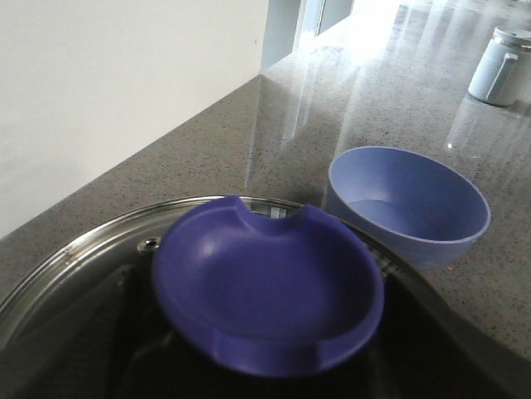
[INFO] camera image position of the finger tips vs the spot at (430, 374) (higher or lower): higher
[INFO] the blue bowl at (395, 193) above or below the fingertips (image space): above
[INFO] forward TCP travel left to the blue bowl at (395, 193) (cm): 32.7
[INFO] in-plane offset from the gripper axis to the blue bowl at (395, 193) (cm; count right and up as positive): (15.0, -10.0)
